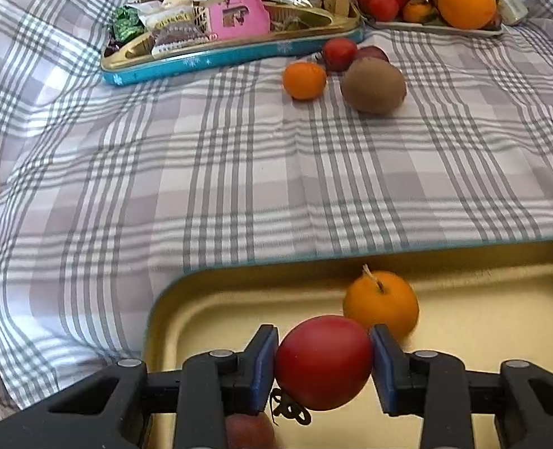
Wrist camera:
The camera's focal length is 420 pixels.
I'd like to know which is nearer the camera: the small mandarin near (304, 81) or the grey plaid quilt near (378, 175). The grey plaid quilt is nearer.
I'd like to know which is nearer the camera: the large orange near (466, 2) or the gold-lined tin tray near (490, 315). The gold-lined tin tray is nearer.
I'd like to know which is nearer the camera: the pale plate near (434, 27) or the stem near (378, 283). The stem is nearer.
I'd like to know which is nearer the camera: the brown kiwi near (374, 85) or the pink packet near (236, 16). The brown kiwi is nearer.
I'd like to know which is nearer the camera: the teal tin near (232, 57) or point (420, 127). Point (420, 127) is nearer.
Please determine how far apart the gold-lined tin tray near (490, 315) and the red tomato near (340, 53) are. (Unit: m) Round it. Estimated: 0.28 metres.
